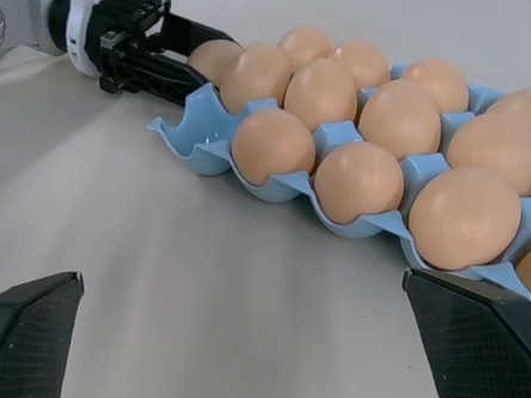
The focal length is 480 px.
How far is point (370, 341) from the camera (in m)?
0.197
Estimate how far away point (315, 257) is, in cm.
23.0
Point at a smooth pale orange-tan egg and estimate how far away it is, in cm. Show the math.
Location: (466, 211)
Opposite edges: (424, 258), (503, 180)
Apparent span = √((503 - 424)² + (258 - 180)²) = 111 px
True span ≈ 4.5 cm
Depth = focal length · true span / apparent span = 480 · 4.5 / 111 = 19.5 cm
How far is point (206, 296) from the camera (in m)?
0.214
